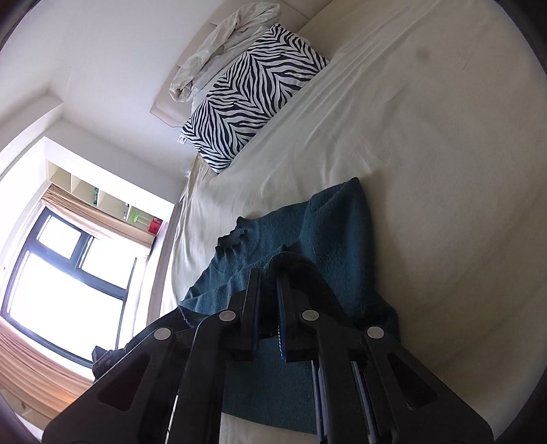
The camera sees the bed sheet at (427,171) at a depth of 166 millimetres.
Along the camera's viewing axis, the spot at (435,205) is 149 millimetres out.
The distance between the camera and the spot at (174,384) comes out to 45 millimetres.
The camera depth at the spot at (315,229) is 245 millimetres.
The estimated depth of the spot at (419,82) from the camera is 196 millimetres.
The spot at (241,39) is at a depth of 626 millimetres.
